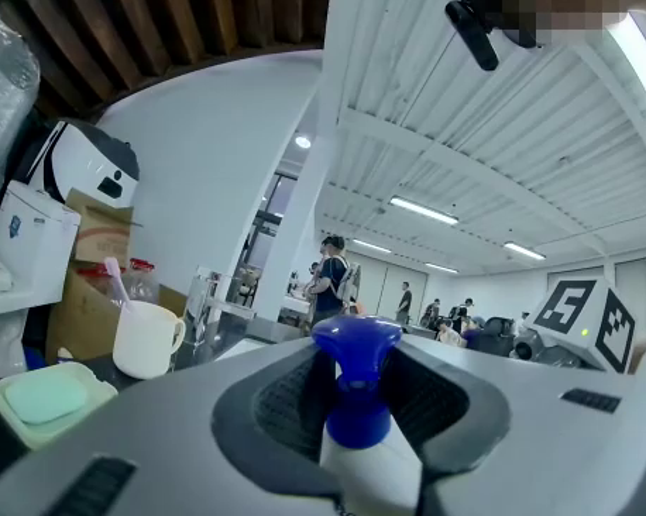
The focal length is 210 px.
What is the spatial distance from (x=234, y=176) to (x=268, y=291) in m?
1.09

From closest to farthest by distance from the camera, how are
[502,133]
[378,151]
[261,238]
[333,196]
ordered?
[502,133], [378,151], [333,196], [261,238]

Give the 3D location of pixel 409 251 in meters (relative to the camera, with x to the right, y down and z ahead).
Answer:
(1.848, -0.113, 4.322)

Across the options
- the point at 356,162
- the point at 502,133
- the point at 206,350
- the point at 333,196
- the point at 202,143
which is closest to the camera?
the point at 206,350

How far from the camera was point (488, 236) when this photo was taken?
3538 mm

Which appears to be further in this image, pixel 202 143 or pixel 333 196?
pixel 333 196

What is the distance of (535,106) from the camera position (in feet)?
3.26

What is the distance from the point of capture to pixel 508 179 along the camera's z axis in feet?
6.39

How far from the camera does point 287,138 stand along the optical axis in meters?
1.30

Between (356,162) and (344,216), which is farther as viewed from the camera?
(344,216)

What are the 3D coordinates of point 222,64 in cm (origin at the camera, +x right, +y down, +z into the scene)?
(-89.2, -153.5, 127.9)

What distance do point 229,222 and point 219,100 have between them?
0.94 metres

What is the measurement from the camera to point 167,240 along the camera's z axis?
44.10 inches

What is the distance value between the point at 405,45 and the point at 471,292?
5160 millimetres

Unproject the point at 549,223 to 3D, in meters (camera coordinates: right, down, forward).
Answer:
(3.677, -0.465, 2.319)

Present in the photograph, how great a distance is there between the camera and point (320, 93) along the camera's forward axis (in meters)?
1.59

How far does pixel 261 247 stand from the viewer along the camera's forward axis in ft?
20.78

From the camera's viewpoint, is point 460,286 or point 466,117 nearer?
point 466,117

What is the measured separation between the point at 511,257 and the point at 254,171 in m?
4.95

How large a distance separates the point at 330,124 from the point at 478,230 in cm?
346.7

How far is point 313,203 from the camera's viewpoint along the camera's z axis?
210.0 centimetres

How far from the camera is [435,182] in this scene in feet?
8.63

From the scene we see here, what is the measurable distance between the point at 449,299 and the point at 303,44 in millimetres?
5522
